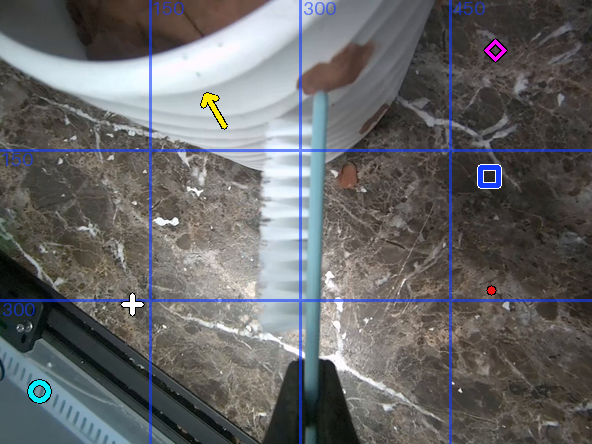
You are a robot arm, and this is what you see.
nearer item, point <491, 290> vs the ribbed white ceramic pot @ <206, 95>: The ribbed white ceramic pot @ <206, 95>
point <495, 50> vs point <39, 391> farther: Point <39, 391>
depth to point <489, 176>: 0.200 m
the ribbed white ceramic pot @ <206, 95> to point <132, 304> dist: 0.285 m
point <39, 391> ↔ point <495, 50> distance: 0.578 m
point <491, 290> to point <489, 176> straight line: 0.089 m
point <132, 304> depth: 0.278 m
